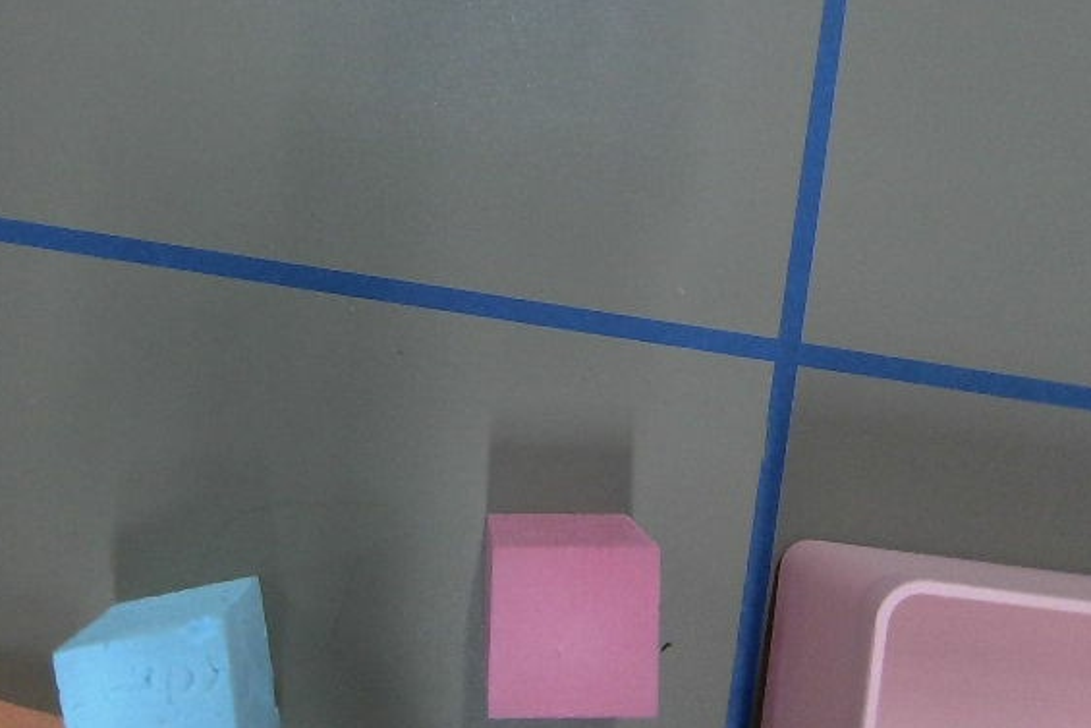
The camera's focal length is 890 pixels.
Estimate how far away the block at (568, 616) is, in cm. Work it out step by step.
Real size ≈ 6.0 cm
Opposite edges: (489, 616), (657, 616)
Apparent size = 657 - 489 = 168 px
Distance = focal length * real size / apparent size = 890 * 6.0 / 168 = 31.8 cm
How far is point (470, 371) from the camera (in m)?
0.38
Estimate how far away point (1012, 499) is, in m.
0.39
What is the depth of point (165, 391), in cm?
37.5
